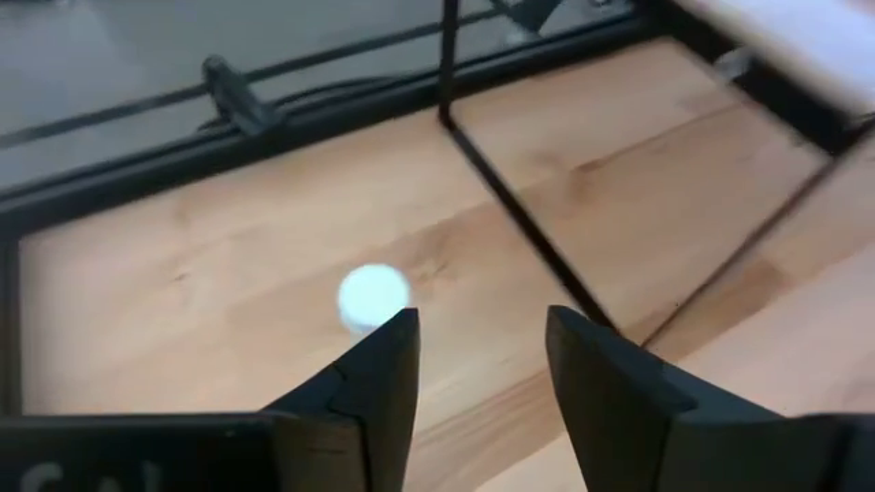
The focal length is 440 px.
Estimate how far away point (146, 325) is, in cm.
21.7
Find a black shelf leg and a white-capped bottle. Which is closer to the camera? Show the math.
Black shelf leg: pixel (527, 226), depth ≈ 26.4 cm
White-capped bottle: pixel (372, 295), depth ≈ 23.1 cm
Compare the depths: 23.1 < 26.4
Closer: white-capped bottle
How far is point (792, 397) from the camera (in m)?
0.213
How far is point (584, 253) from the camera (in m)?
0.255
